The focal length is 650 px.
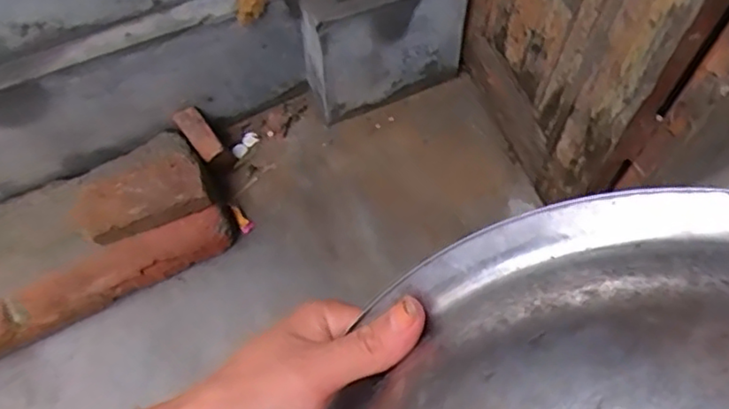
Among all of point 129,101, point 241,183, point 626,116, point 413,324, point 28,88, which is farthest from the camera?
point 241,183

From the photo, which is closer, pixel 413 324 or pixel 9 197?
pixel 413 324

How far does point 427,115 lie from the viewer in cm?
148.2

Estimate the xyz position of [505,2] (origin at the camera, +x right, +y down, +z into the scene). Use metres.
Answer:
(0.271, -0.389, 1.216)

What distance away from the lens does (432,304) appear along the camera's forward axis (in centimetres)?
27.4

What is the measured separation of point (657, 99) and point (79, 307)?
44.23 inches

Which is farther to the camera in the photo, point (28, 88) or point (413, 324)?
point (28, 88)

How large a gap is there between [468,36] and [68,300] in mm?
985

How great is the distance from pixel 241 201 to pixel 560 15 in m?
0.785

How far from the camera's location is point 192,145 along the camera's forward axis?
1389 mm

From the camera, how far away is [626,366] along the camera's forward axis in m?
0.183

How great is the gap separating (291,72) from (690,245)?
1.287m

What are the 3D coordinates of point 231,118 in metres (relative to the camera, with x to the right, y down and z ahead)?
(-0.307, -0.200, 1.513)

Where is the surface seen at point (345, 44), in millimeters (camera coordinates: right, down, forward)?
(-37, -319, 1280)

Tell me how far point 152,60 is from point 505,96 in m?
0.712

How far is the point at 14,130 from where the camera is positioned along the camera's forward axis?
4.122 ft

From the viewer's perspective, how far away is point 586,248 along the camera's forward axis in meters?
0.250

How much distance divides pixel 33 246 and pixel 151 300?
0.864 feet

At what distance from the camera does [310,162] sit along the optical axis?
4.856ft

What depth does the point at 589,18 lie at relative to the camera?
3.251ft

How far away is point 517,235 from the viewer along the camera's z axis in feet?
0.855

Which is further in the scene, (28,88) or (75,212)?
(75,212)

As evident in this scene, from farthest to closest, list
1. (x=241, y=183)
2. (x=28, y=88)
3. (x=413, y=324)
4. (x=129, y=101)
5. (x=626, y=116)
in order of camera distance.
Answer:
1. (x=241, y=183)
2. (x=129, y=101)
3. (x=28, y=88)
4. (x=626, y=116)
5. (x=413, y=324)
